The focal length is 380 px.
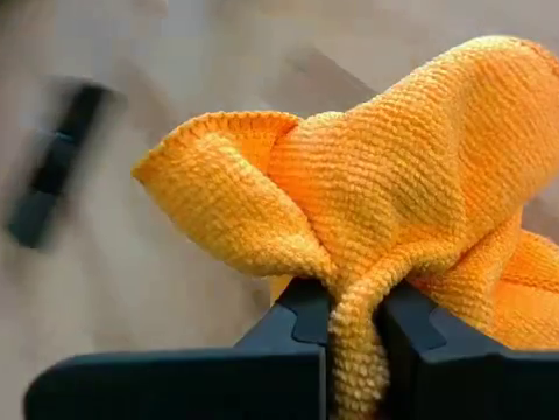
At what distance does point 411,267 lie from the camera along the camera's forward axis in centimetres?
7.9

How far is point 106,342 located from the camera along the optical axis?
262 mm

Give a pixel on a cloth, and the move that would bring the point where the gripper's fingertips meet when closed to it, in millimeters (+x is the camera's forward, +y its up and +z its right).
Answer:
(352,306), offset (-32, -1, -7)

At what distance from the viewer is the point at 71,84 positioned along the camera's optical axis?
35.1 cm

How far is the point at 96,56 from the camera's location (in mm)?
371

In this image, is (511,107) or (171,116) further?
(171,116)

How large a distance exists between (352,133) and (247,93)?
0.594 feet

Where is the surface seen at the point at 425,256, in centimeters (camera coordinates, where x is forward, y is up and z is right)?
(8.0, -1.0, 3.2)

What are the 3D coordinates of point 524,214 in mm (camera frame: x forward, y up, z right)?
(149, -2, 104)

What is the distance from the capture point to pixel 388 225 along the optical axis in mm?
81

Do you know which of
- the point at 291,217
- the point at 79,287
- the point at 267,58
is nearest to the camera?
the point at 291,217

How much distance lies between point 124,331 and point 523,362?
0.263m

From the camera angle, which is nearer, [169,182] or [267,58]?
[169,182]

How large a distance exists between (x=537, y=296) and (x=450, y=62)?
65mm

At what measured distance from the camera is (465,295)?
0.084 metres

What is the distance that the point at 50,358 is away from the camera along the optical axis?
0.288 metres

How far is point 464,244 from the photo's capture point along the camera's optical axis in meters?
0.084
